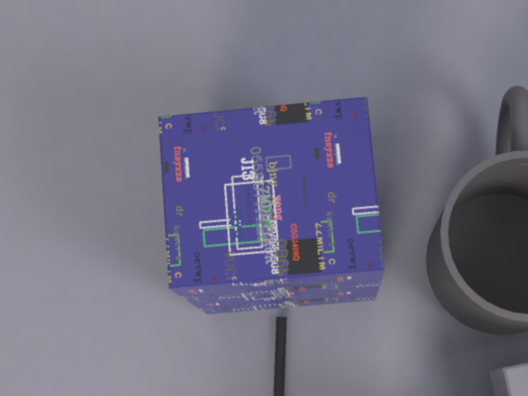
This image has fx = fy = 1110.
> distance camera the box at [271, 206]
~41.3 cm
> How much distance separates the camera from the mug at [487, 233]?
~52.0 cm
> Find the distance between the point at [275, 254] and the camera.
~40.9 cm
> Can you tell how far the point at [167, 9] is from the camera?
~55.6 cm
> what depth is the point at [221, 186] at
~41.6 cm
> What's the camera's distance to the point at [504, 97]?
~48.6 cm
> need distance the mug at [487, 233] to the box at [271, 206]
~14.9 cm
